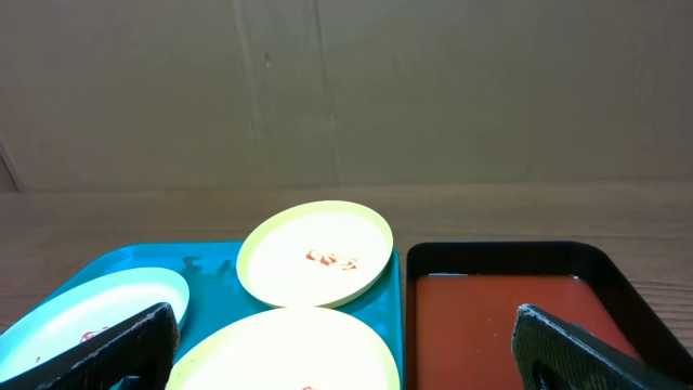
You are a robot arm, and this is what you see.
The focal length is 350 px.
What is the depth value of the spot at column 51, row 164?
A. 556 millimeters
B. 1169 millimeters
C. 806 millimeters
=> C
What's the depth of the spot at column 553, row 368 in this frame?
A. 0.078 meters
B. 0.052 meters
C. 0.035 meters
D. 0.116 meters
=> A
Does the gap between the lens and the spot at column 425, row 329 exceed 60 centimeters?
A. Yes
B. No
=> B
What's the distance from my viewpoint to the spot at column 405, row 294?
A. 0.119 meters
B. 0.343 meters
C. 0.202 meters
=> B
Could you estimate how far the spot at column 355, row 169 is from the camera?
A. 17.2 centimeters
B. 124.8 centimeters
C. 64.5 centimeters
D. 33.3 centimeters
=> C
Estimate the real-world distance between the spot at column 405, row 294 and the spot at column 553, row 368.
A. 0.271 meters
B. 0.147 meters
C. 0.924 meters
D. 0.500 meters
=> A
